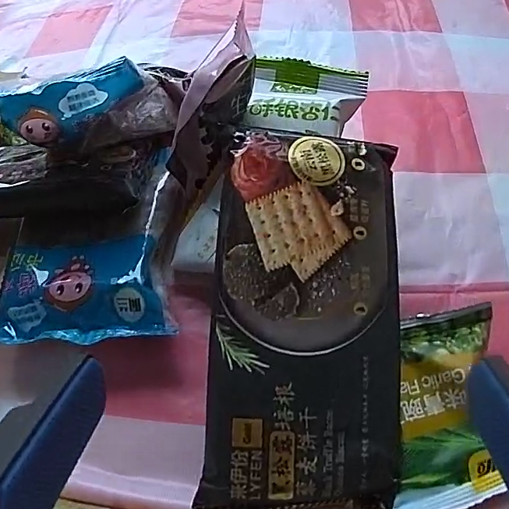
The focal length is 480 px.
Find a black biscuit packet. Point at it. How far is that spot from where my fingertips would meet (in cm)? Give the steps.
Where the fingertips would meet: pixel (292, 356), depth ≈ 12.9 cm
Black biscuit packet: pixel (303, 385), depth ≈ 13.3 cm
Ahead = object depth − fingertip depth = 13.3 − 12.9 = 0.4 cm
Right of the fingertips ≈ 0.3 cm
Down from the fingertips ≈ 1.0 cm
Straight-line distance = √(ahead² + right² + down²) = √(0.4² + 0.3² + 1.0²) = 1.1 cm
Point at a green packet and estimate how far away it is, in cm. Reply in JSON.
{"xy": [450, 473], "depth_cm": 12.9}
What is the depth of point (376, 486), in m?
0.125
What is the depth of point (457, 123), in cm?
22.4
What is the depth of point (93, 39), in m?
0.285
